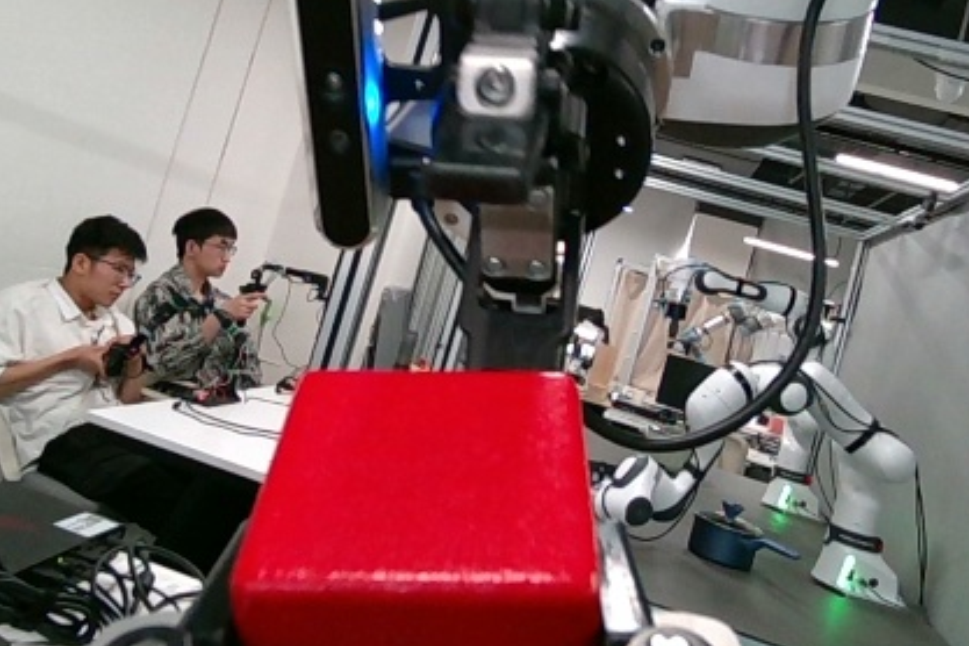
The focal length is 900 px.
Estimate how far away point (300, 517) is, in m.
0.12
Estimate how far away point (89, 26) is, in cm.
314.9
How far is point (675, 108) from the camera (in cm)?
42.7
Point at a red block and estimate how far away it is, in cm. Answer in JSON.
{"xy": [417, 575], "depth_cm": 11.1}
